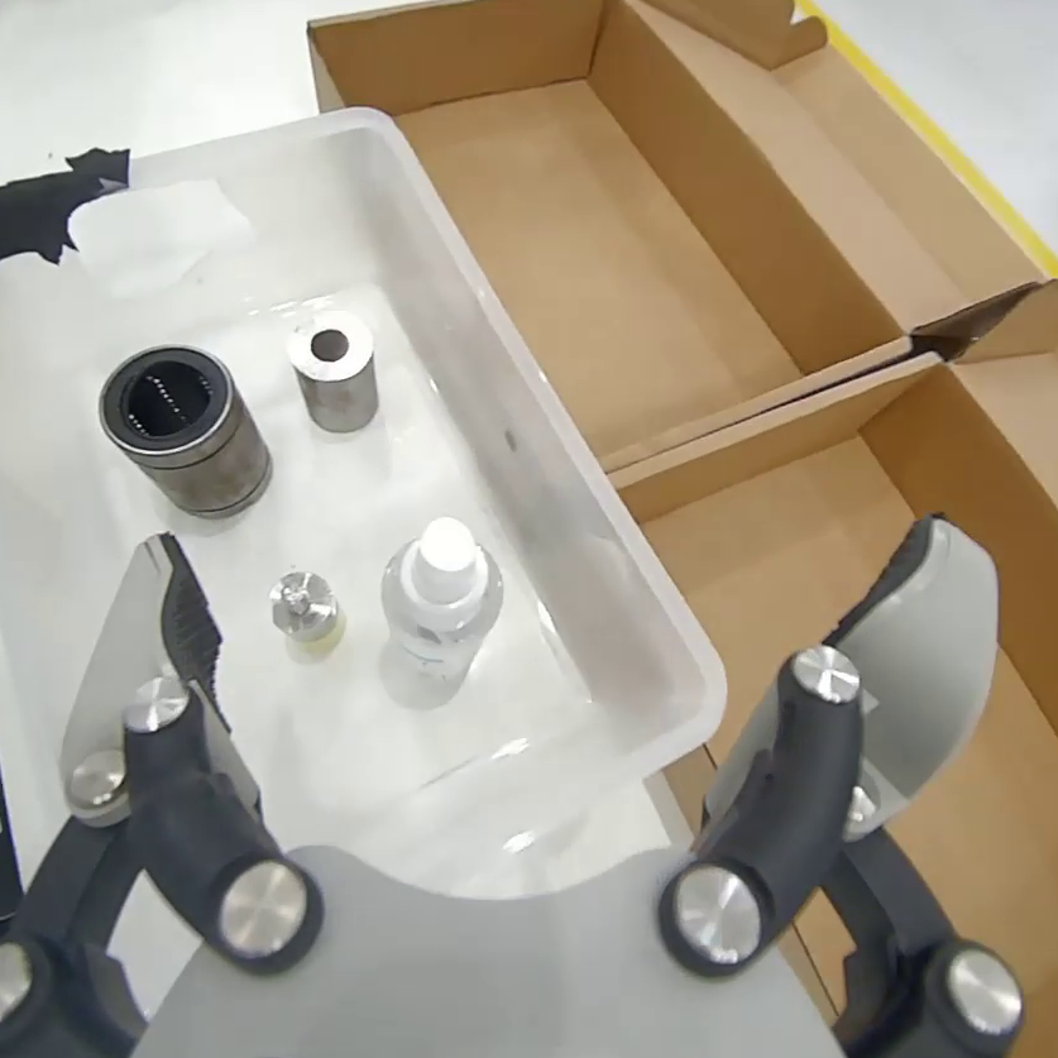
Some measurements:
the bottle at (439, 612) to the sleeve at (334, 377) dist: 13.9 cm.
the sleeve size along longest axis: 5.7 cm.
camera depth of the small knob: 23.2 cm.
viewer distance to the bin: 24.9 cm.
